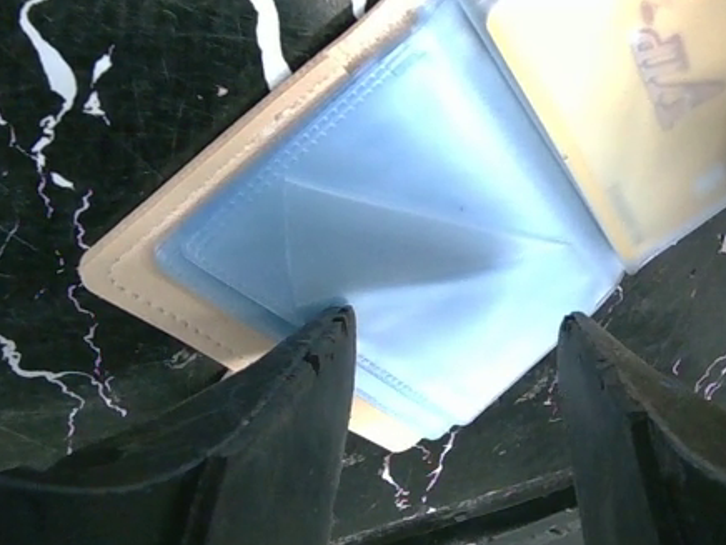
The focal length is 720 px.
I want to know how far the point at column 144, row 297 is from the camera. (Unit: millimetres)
137 millimetres.

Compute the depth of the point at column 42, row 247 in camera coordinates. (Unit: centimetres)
12.6 centimetres.

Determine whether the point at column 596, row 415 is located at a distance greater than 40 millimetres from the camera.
Yep.

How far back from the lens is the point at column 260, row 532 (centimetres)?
8.6 centimetres.

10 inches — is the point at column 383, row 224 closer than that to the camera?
Yep.

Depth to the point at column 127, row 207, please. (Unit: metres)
0.127 metres.

